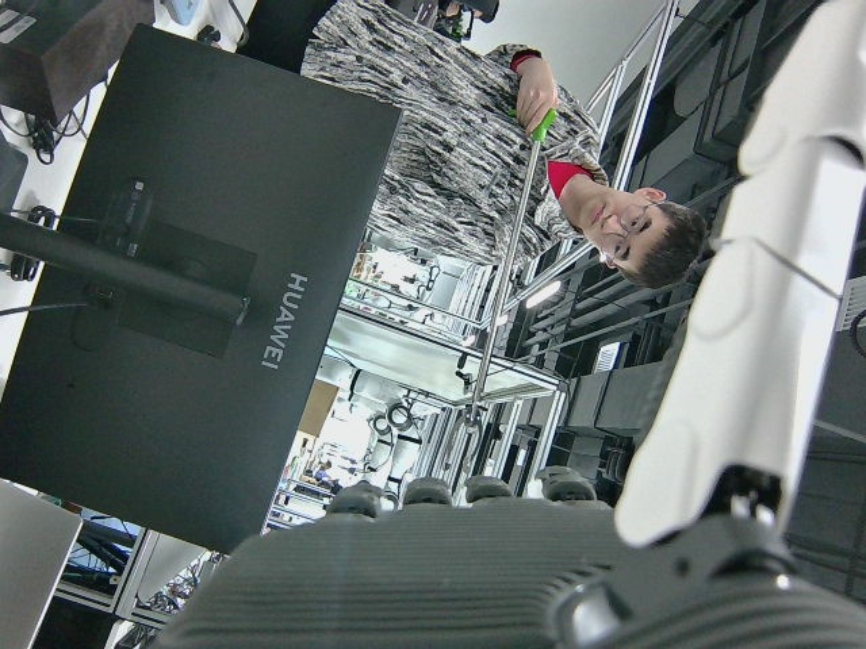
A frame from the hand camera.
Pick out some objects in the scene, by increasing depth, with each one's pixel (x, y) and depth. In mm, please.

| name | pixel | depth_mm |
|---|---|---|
| black box | [50, 65] | 620 |
| black box | [12, 161] | 682 |
| black Huawei monitor | [230, 173] | 686 |
| black cable | [43, 142] | 749 |

